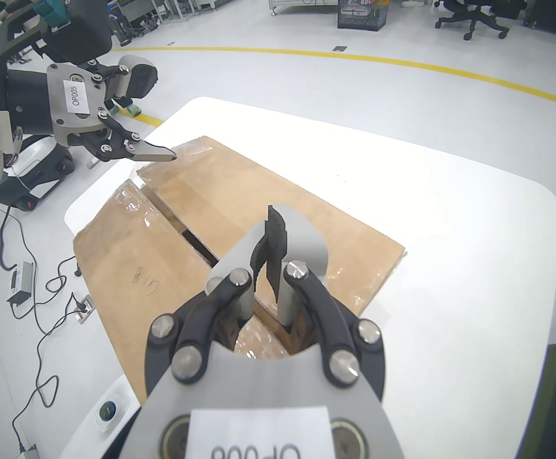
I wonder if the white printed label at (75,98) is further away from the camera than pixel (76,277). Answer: Nope
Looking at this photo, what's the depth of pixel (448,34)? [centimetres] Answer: That's 179.2 centimetres.
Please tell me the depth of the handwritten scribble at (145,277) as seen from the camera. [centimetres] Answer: It's roughly 20.6 centimetres from the lens.
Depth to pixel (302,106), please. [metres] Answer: 1.584 metres, roughly.
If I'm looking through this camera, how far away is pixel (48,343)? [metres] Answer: Estimated at 0.999 metres.
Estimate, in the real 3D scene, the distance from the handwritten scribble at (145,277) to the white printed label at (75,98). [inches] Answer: The distance is about 7.4 inches.
